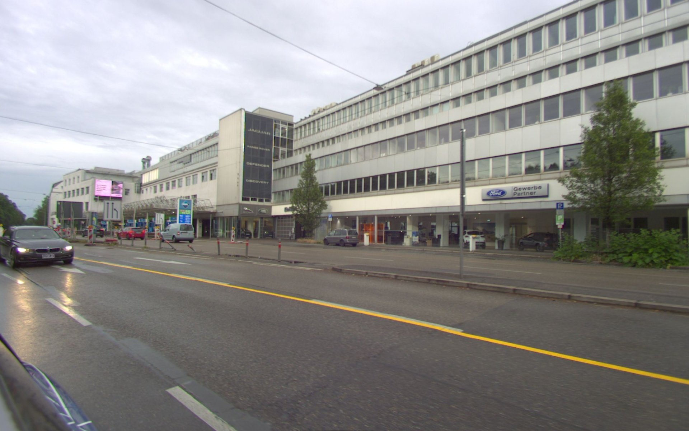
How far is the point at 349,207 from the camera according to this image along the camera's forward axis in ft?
134

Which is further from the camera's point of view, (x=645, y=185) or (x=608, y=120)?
(x=608, y=120)

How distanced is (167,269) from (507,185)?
934 inches

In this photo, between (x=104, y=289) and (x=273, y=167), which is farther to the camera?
(x=273, y=167)

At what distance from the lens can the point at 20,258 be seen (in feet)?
42.9

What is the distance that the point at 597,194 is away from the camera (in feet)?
61.4

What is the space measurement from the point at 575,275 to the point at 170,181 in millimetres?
80525

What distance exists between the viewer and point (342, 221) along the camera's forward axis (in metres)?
47.6

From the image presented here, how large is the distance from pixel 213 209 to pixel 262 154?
1316 centimetres

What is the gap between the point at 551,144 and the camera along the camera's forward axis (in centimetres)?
2443

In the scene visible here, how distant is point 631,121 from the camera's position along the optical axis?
18803mm

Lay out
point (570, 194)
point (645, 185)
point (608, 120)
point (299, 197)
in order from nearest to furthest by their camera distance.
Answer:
point (645, 185), point (608, 120), point (570, 194), point (299, 197)

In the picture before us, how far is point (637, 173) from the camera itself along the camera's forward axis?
17.8 metres

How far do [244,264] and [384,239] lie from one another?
25748 mm

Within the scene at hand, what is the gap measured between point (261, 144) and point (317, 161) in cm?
1334

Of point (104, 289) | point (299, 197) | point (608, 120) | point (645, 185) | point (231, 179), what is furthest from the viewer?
point (231, 179)

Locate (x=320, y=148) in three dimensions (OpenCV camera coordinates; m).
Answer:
(-2.70, -9.57, 53.19)

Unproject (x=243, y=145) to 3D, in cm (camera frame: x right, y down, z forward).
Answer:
(-1434, -1006, 5367)

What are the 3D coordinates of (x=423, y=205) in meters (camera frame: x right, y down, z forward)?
(7.68, -0.81, 32.76)

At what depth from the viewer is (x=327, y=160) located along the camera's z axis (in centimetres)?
4748

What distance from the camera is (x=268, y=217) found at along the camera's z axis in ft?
183

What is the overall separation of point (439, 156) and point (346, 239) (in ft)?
38.1

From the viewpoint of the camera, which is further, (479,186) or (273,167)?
(273,167)
